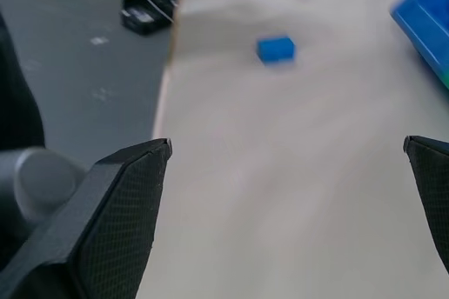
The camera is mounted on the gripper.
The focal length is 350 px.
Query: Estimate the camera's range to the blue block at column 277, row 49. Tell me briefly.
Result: 0.309 meters or so.
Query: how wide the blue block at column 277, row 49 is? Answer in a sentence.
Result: It's about 0.021 meters across.
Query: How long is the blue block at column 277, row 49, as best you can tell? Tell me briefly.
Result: Around 0.035 meters, longest side.
